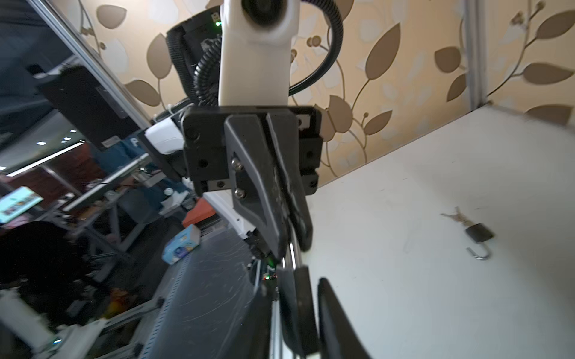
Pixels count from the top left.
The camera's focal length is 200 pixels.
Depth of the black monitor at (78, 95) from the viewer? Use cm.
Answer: Close to 67.1 centimeters.
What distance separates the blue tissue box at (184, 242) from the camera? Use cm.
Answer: That's 83.0 centimeters.
